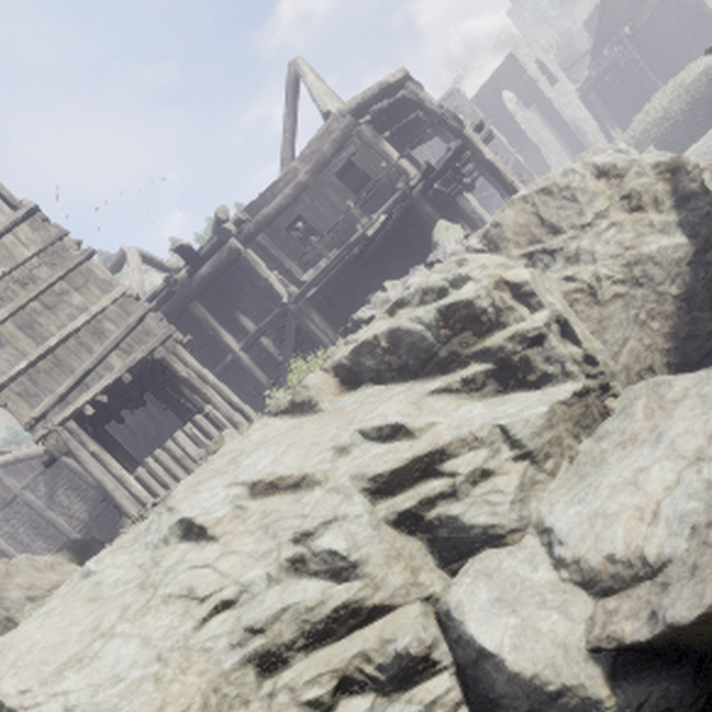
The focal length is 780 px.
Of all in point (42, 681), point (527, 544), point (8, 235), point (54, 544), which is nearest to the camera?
point (42, 681)

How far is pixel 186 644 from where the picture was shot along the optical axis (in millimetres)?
10019

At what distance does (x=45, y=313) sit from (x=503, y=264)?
10.6 m

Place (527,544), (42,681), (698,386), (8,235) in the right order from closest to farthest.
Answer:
1. (42,681)
2. (527,544)
3. (698,386)
4. (8,235)

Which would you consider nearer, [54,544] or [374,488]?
[374,488]

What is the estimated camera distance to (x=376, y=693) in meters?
9.62

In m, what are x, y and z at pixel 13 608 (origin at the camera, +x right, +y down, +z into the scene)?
(-6.59, 5.08, 16.33)

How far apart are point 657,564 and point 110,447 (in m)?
16.7

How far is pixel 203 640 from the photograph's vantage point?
10058mm

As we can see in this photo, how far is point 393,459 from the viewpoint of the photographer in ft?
37.9

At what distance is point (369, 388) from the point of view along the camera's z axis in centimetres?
1421

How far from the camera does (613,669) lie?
27.3 ft

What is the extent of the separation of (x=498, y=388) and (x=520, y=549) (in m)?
3.60

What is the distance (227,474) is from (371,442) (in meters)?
2.22

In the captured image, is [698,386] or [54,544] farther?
[54,544]

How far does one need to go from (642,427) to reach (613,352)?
3.14 metres

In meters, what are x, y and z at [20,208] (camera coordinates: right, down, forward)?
(-7.06, -2.94, 19.93)

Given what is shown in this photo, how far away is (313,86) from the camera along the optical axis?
28031 mm

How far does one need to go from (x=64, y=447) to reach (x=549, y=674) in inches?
521

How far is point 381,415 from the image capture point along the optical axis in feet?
40.7

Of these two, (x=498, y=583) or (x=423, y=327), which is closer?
(x=498, y=583)

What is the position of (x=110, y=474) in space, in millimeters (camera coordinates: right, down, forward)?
(-5278, 2781, 18594)

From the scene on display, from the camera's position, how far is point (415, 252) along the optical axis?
26105mm
